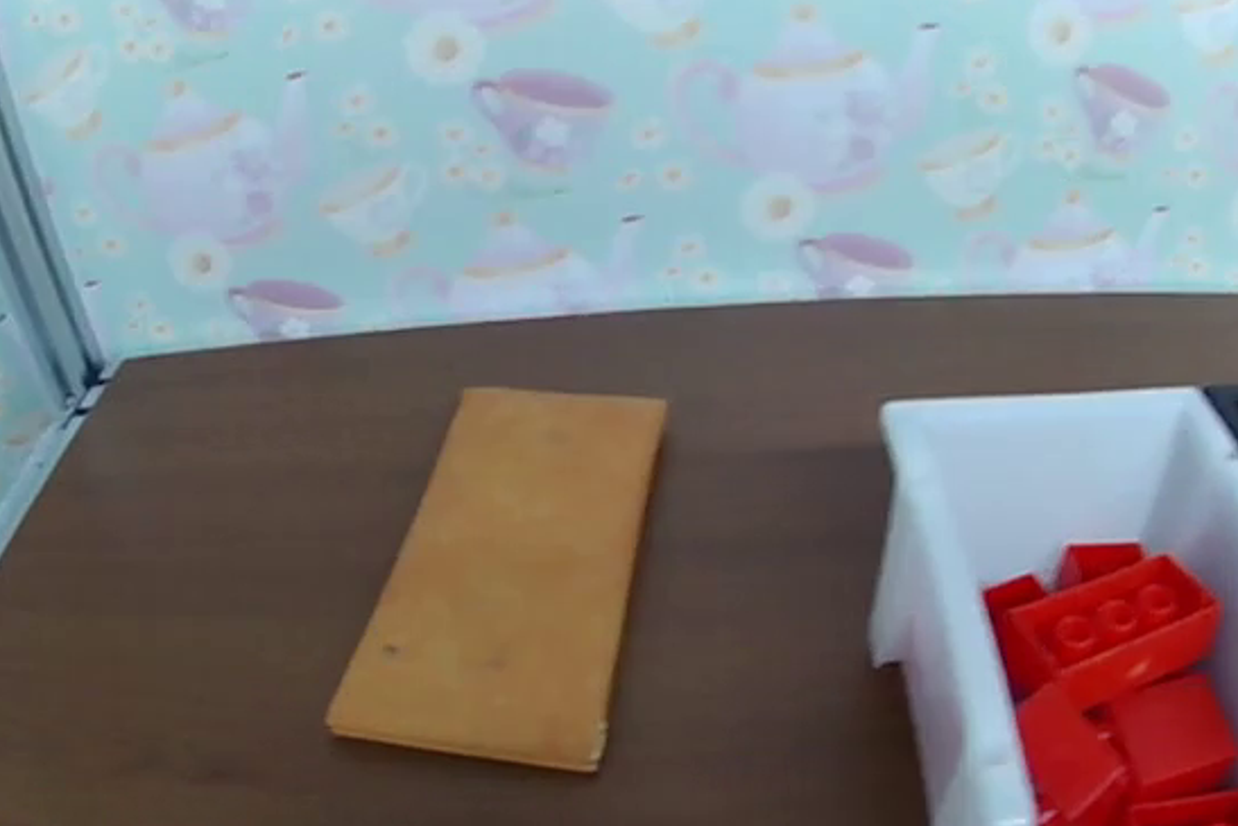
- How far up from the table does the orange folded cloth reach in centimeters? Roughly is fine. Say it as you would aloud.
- two centimetres
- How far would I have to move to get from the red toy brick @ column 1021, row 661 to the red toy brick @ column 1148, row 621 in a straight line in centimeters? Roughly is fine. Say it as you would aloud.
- four centimetres
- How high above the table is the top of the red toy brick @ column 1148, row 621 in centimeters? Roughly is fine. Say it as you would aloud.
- five centimetres
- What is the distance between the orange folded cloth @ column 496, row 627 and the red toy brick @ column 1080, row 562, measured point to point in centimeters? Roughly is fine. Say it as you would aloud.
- twenty centimetres
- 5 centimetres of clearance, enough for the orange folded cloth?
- no
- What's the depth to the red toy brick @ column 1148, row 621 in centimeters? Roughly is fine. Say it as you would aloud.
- twenty-two centimetres
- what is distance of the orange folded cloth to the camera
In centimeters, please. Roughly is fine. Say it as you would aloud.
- thirty-one centimetres
